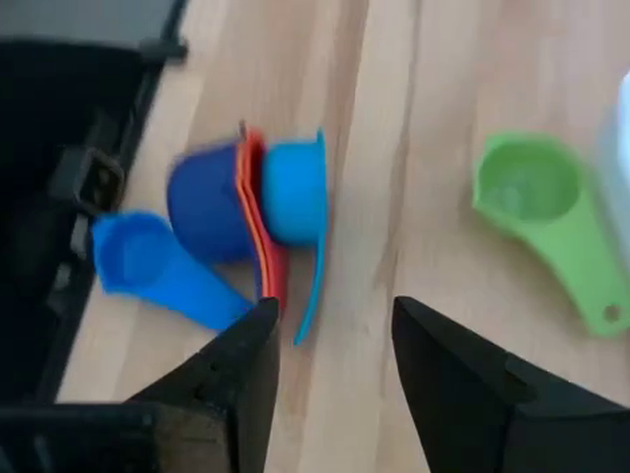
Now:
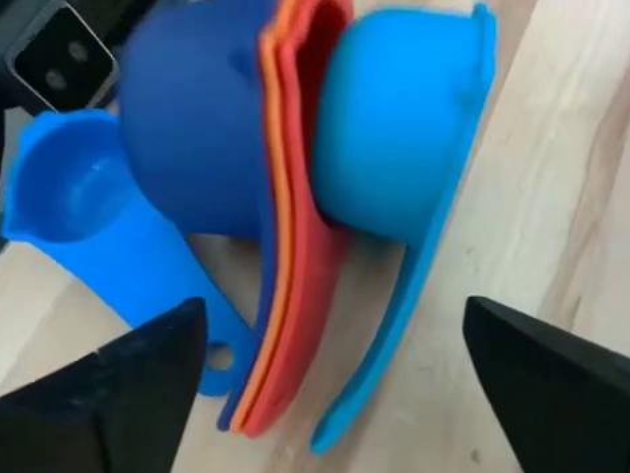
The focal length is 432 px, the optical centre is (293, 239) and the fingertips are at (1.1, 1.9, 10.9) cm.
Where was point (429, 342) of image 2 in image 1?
[335, 288]
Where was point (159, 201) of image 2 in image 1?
[195, 252]
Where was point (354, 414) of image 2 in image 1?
[310, 326]
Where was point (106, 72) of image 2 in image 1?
[119, 182]
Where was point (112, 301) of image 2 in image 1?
[181, 307]
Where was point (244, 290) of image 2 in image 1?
[243, 287]
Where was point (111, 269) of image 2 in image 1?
[175, 291]
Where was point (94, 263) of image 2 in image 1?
[163, 292]
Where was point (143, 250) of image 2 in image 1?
[189, 279]
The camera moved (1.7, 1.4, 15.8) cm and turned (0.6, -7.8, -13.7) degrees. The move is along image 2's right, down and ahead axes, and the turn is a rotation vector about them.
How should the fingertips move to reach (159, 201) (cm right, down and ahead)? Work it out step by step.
In image 1: (195, 252)
Lens distortion: small
With the camera's turn undone = (195, 252) rotated by (-0.6, 7.8, 13.7) degrees = (254, 240)
Shift in x = 254 − 159 = 95 px
Pixels from centre = 254 − 293 = -39 px
Depth = (focal length × move right − pixels from centre × move ahead) / shift = (432 × 1.7 − (-39) × 15.8) / 95 = (734.4 − (-616.2)) / 95 = 1350.6 / 95 = 14.2 cm
Right of the camera = (x − centre x) × depth / focal length = (159 − 293) × 14.2 / 432 = -4.4 cm
Down from the camera = (y − centre y) × depth / focal length = (201 − 239) × 14.2 / 432 = -1.2 cm
From the fingertips = (right, down, depth) − fingertips = (-4.4, -1.2, 14.2) − (1.1, 1.9, 10.9) = (-5.5, -3.1, 3.3) cm
Between the fingers? no
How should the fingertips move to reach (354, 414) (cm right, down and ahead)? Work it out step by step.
In image 1: (310, 326)
Lens distortion: small
With the camera's turn undone = (310, 326) rotated by (-0.6, 7.8, 13.7) degrees = (347, 340)
Shift in y = 340 − 414 = -74 px
Pixels from centre = 340 − 239 = 101 px
Depth = (focal length × move down − pixels from centre × move ahead) / shift = (432 × 1.4 − 101 × 15.8) / (-74) = (604.8 − 1595.8) / (-74) = -991 / (-74) = 13.4 cm
Right of the camera = (x − centre x) × depth / focal length = (354 − 293) × 13.4 / 432 = 1.9 cm
Down from the camera = (y − centre y) × depth / focal length = (414 − 239) × 13.4 / 432 = 5.4 cm
From the fingertips = (right, down, depth) − fingertips = (1.9, 5.4, 13.4) − (1.1, 1.9, 10.9) = (0.8, 3.5, 2.5) cm
Between the fingers? no
